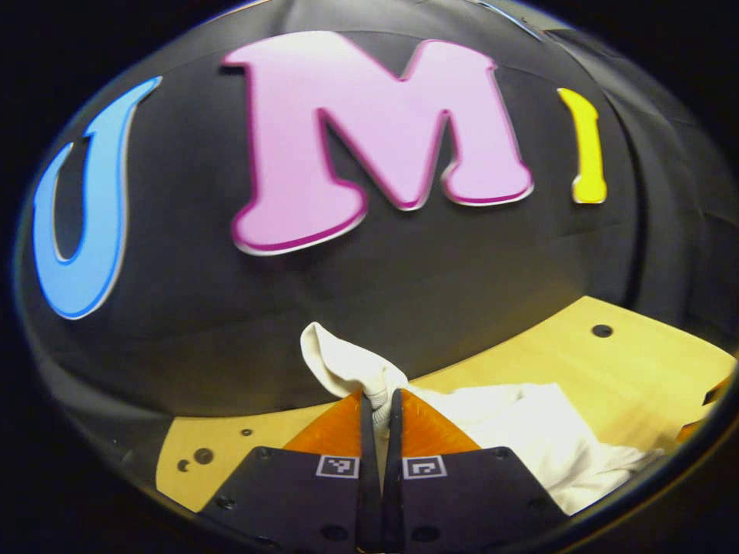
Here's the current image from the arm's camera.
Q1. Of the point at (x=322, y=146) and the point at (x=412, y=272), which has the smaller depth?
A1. The point at (x=322, y=146), by the look of it.

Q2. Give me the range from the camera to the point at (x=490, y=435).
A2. Approximately 0.224 m.

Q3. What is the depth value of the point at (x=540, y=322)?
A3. Estimated at 0.421 m.

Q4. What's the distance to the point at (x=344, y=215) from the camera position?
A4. The point at (x=344, y=215) sits about 0.209 m away.

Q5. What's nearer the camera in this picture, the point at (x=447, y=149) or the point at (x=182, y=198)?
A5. Pretty sure it's the point at (x=182, y=198).

